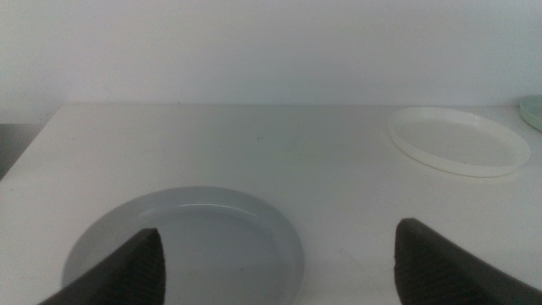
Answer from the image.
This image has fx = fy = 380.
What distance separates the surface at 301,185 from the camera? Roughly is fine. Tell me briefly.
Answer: About 439 millimeters from the camera.
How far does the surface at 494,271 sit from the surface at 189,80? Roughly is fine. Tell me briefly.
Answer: Looks like 572 millimeters.
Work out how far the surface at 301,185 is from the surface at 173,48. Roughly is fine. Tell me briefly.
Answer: Around 303 millimeters.
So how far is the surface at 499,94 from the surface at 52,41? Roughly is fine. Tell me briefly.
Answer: Estimated: 725 millimeters.
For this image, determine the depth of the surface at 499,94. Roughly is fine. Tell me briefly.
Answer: The surface at 499,94 sits about 671 millimeters away.
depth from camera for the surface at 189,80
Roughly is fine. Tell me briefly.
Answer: 607 millimeters from the camera.
